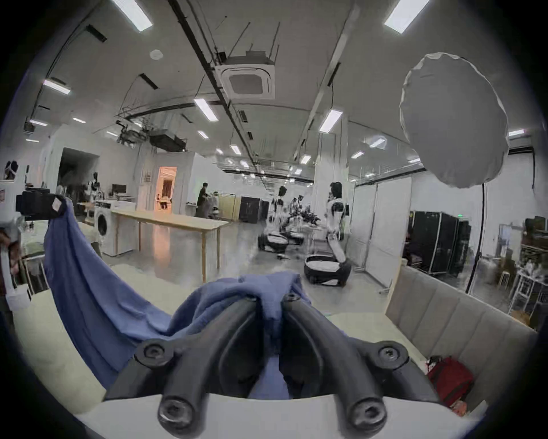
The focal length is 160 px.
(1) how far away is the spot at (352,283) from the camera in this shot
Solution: Roughly 2305 mm.
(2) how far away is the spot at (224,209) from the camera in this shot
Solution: Roughly 7673 mm.
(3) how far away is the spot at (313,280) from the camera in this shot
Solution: Roughly 2240 mm.
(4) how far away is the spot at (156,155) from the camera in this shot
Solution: Roughly 6075 mm.
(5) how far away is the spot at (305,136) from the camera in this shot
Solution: Roughly 6415 mm.
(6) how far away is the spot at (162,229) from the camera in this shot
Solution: Roughly 4322 mm.
